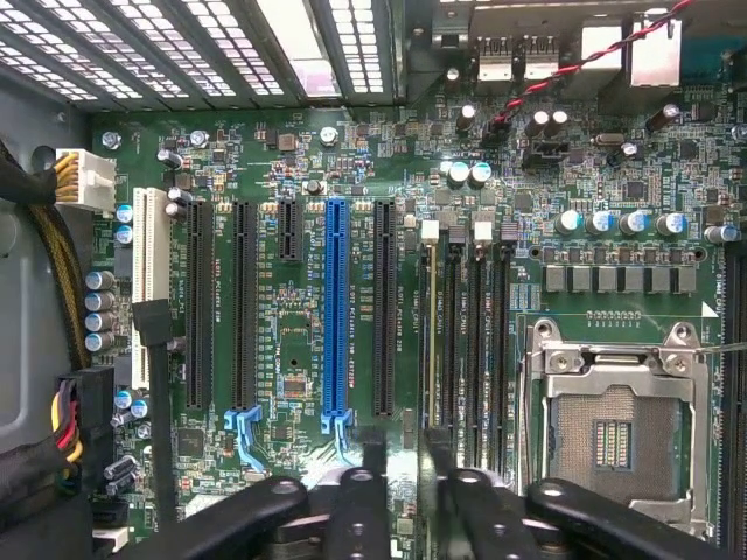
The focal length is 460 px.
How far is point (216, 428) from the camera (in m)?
0.21
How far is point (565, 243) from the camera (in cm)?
19.3
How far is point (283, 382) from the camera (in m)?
0.20
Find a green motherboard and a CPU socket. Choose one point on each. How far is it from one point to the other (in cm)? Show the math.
Green motherboard: pixel (447, 296), depth ≈ 19.4 cm
CPU socket: pixel (623, 425), depth ≈ 19.0 cm
Difference in the image plane ≈ 9.1 cm
Depth difference = 19.4 − 19.0 = 0.4 cm
Total distance = √(difference in the image plane² + depth difference²) = √(9.1² + 0.4²) = 9.1 cm
